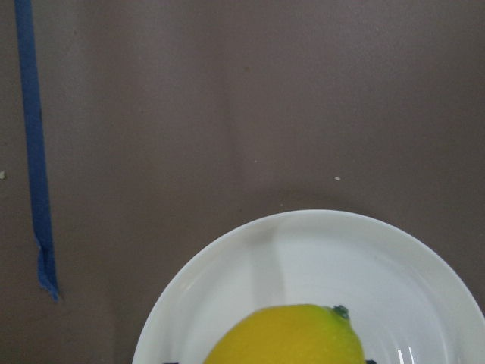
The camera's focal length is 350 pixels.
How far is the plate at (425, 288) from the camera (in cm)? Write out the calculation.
Physical size ≈ 14.9 cm
Edge pixels: (167, 287), (465, 287)
Apparent size = 465 - 167 = 298 px
Depth = focal length * physical size / apparent size = 350 * 14.9 / 298 = 17.5 cm
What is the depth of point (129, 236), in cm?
19.1
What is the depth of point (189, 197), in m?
0.193
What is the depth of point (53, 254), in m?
0.189
